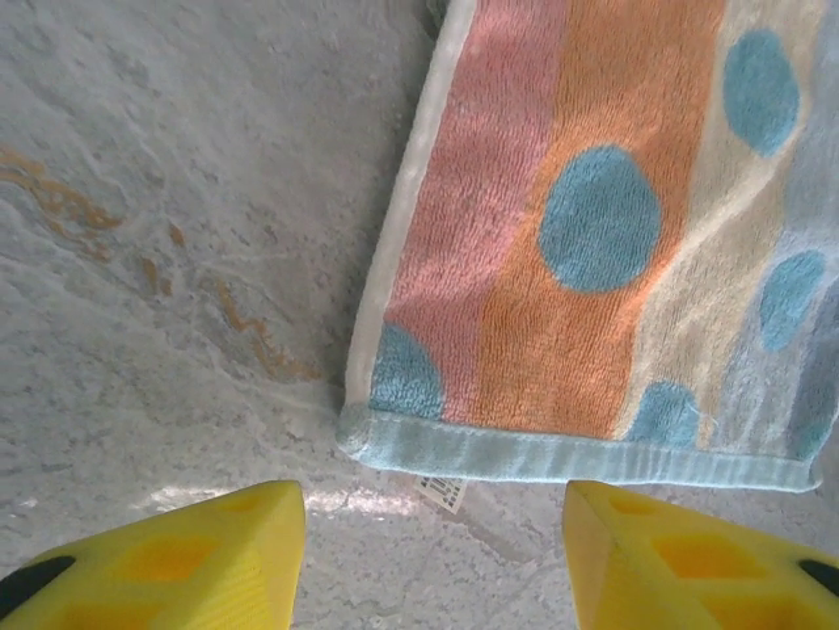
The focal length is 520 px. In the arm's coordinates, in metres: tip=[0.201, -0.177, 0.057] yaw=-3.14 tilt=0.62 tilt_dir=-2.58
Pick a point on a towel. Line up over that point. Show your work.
Towel: at (601, 298)
Going straight down, the gripper lands at: (348, 438)
Offset right in the picture ≈ 0.087 m
Offset up in the picture ≈ 0.030 m
Picture right, in the arm's axes = (cos(yaw), sin(yaw)) = (cos(-3.14), sin(-3.14)) = (-1.000, -0.002)
Picture up, in the arm's axes = (-sin(yaw), cos(yaw)) = (0.002, -1.000)
Move = offset right × picture right + offset up × picture up = 0.087 × (-1.000, -0.002) + 0.030 × (0.002, -1.000) = (-0.087, -0.030) m
Goal = tip + move = (0.201, -0.177) + (-0.087, -0.030) = (0.114, -0.207) m
Distance to move = √((-0.087)² + (-0.030)²) = 0.092 m
Lined up before the move (within 0.02 m)? 0.092 ≥ 0.02, so no
